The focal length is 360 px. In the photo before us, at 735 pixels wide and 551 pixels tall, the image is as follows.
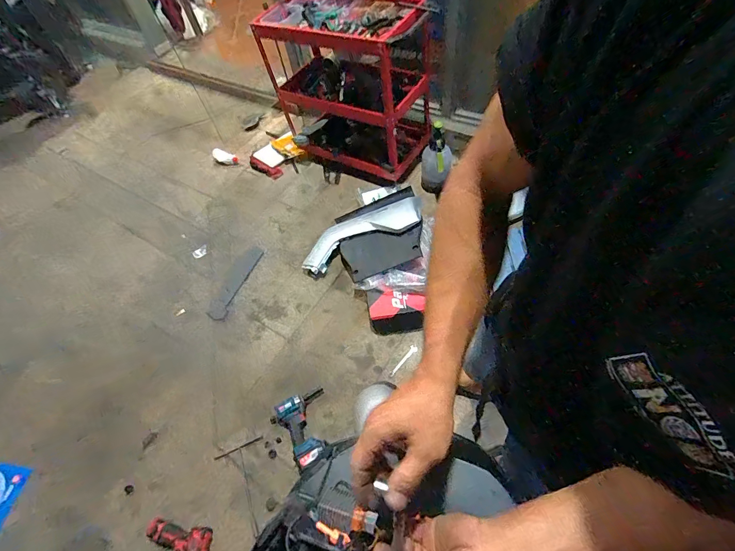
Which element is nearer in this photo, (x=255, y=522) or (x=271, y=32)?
(x=255, y=522)

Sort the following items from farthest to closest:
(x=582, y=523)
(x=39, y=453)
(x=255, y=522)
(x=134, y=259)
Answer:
(x=134, y=259), (x=39, y=453), (x=255, y=522), (x=582, y=523)

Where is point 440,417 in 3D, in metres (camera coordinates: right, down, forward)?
(0.065, 0.127, 0.323)

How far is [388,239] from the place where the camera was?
149.7 cm

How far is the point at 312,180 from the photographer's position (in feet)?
6.264

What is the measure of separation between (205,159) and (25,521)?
5.592ft

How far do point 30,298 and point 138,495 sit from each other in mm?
1053

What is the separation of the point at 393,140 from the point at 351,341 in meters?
1.003

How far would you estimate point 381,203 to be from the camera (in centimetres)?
159.8

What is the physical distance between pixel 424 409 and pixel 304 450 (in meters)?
0.978

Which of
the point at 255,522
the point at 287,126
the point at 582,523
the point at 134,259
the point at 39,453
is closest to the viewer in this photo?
the point at 582,523

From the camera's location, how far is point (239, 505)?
44.74 inches

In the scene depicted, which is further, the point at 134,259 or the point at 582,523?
the point at 134,259

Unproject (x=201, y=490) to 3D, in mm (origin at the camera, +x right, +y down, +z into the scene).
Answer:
(-542, 702, 1180)

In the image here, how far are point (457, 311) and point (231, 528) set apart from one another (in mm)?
1160

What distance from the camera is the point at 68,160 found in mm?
2149

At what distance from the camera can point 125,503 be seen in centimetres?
120.5

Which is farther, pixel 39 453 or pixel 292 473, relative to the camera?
pixel 39 453

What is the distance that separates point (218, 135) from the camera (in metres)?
2.163

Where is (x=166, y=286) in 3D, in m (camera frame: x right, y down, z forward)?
(-0.886, 0.047, 1.596)

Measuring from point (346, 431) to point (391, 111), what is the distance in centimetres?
132.2

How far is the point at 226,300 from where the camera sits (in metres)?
1.554

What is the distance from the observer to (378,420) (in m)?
0.328
